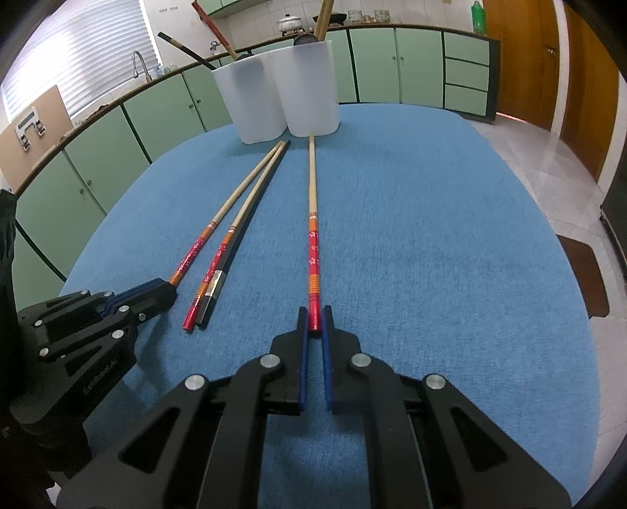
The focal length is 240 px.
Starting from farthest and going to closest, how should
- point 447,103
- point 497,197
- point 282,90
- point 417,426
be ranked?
point 447,103
point 282,90
point 497,197
point 417,426

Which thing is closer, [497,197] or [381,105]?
[497,197]

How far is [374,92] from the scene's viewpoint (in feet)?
5.26

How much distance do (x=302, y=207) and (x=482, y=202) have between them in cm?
15.1

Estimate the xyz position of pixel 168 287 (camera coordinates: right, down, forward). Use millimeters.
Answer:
(-103, 22, 146)

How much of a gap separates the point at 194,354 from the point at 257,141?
0.28 m

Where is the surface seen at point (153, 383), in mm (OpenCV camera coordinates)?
(-104, 82, 113)

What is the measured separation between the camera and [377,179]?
196mm

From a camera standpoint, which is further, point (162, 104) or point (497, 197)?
point (162, 104)

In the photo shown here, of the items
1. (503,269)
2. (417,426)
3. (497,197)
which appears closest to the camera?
(417,426)

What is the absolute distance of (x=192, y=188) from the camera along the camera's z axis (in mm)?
256

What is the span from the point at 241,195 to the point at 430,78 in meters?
1.96

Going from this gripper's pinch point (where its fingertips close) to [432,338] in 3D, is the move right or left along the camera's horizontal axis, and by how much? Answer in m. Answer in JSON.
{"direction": "right", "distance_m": 0.059}

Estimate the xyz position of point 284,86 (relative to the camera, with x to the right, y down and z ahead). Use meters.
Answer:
(-0.035, -0.197, 0.227)

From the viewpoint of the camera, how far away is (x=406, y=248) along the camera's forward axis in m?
0.14

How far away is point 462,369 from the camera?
0.302 ft

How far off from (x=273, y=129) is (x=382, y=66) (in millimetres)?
1810

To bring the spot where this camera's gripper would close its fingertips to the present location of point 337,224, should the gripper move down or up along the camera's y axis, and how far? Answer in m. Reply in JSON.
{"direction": "up", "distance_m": 0.059}

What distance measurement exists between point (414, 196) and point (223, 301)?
16.0 centimetres

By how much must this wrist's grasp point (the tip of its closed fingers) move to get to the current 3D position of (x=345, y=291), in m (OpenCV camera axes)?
(0.016, -0.017, 0.005)

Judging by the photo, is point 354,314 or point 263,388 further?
point 354,314

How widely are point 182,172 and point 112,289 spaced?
7.95 inches

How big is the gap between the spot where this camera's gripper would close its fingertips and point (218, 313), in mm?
62

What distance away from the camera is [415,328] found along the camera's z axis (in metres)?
0.11

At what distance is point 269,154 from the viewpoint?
0.26m

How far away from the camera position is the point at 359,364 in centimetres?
7.3

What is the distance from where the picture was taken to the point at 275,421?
94 millimetres
